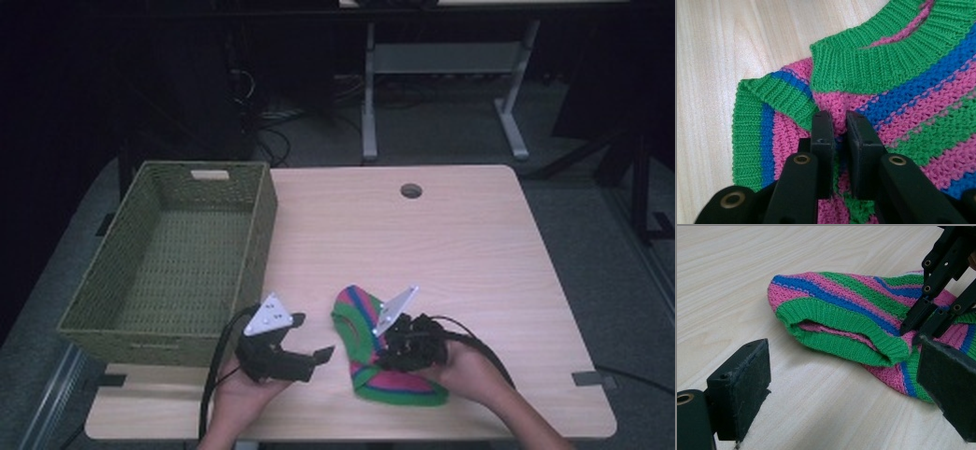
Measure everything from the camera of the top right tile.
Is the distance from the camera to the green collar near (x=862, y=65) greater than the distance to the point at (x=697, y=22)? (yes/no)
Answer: no
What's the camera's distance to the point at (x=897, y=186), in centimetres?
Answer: Close to 5.4 cm.
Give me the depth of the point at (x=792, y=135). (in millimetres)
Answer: 98 mm or so.
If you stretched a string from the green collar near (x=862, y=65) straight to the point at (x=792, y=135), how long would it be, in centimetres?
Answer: It's about 4.8 cm.
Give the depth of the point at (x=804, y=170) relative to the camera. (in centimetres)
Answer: 6.1 cm, roughly.
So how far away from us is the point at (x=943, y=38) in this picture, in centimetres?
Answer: It's roughly 9.5 cm from the lens.
